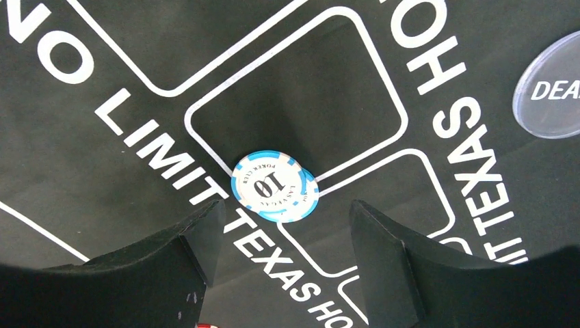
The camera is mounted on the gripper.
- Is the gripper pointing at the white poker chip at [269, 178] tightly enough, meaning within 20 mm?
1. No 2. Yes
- 2. Yes
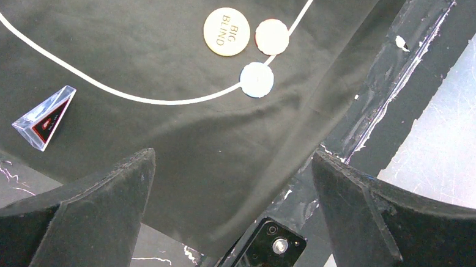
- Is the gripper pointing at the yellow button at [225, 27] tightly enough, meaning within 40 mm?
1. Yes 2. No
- 1. Yes
